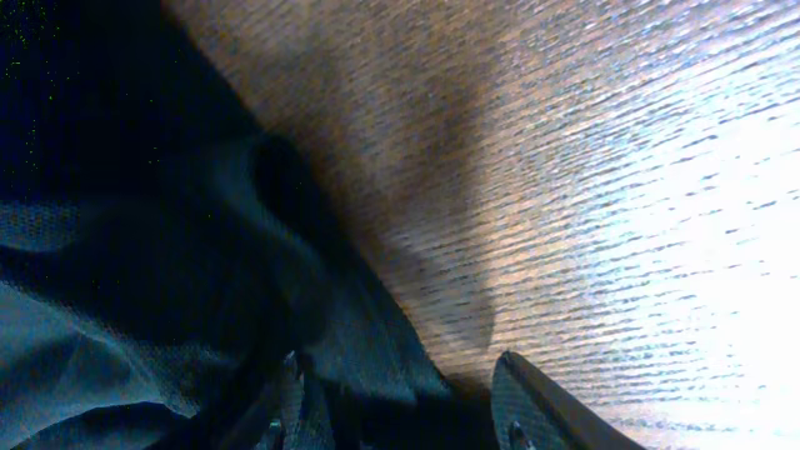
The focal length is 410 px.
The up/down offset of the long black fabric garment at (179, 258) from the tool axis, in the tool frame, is 2.1 cm up.
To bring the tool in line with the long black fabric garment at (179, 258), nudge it left.
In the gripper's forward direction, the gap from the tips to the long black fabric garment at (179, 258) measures 1.7 cm.
